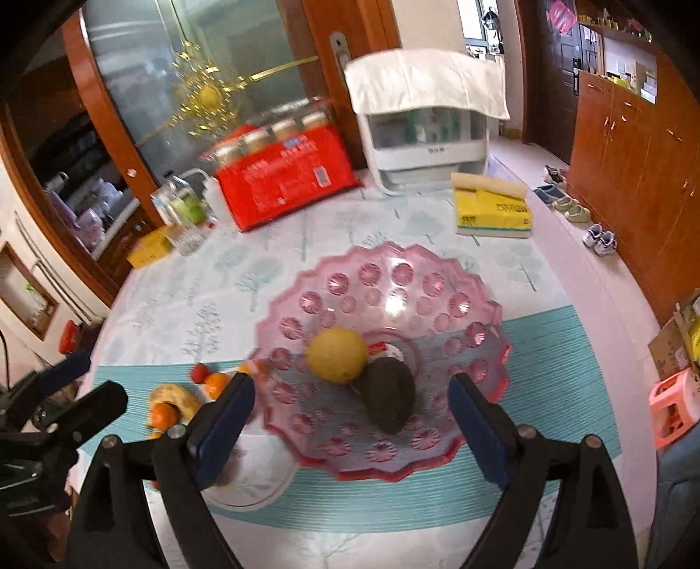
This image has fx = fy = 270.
Would the yellow round fruit at pixel <336, 356> turn out narrow enough for fingers spreading to 4 cm? Yes or no?

no

relative to the pink scalloped bowl at pixel <438, 289>, is the dark avocado down or up in the photo

down

Using the wrist camera's axes, express the position of the dark avocado at pixel <390, 399> relative to the yellow round fruit at pixel <336, 356> as left/right, up/down and forward/back distances.

5.1 cm right, 3.7 cm down, 2.4 cm back

